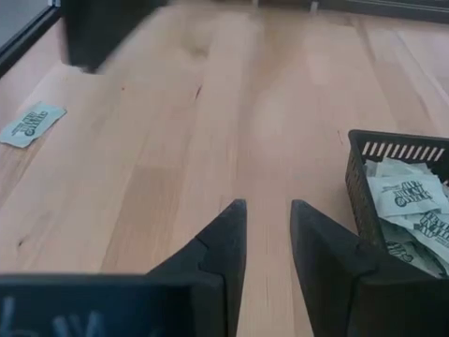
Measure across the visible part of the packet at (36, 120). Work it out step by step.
Actual size ≈ 6.2 cm
Edge pixels: (7, 144), (55, 105)
Size in the image = √((55 - 7)² + (144 - 105)²) = 62 px
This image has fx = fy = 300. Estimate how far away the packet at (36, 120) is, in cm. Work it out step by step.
Depth = focal length × actual size / size in the image = 300 × 6.2 / 62 = 30.0 cm
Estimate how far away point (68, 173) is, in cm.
27.0
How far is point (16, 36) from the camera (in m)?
0.397
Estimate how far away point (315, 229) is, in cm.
8.0
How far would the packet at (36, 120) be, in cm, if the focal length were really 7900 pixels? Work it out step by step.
Depth = focal length × actual size / size in the image = 7900 × 6.2 / 62 = 790.0 cm
